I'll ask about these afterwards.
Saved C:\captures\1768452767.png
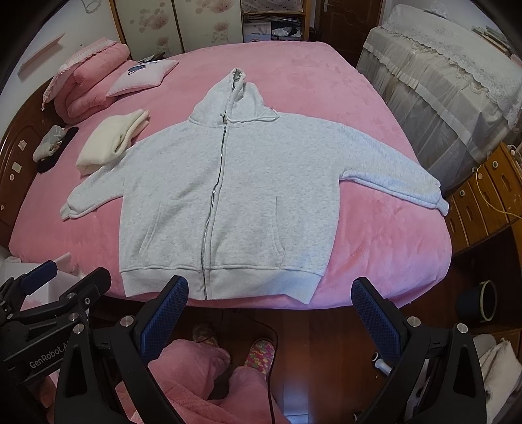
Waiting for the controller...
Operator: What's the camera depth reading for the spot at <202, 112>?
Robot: 648 millimetres, roughly.
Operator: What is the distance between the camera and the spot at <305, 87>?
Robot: Roughly 769 millimetres.
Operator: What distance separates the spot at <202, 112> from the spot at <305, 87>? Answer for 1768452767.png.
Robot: It comes to 488 millimetres.
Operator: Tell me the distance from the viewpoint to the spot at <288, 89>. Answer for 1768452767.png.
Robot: About 756 millimetres.
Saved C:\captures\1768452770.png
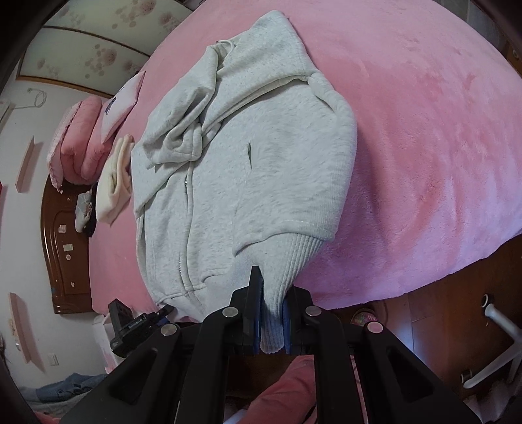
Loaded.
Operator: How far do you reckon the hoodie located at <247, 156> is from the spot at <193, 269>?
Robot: Roughly 227 millimetres in a straight line.
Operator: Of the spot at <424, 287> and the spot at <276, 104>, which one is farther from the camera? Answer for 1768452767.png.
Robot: It's the spot at <276, 104>.
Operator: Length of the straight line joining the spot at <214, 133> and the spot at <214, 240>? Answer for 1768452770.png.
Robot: Looks like 209 millimetres.
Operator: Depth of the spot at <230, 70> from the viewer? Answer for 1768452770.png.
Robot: Depth: 345 millimetres.
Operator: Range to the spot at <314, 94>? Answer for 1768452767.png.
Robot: I'd estimate 745 millimetres.
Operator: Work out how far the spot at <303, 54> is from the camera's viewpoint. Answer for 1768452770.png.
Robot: Estimated at 253 millimetres.
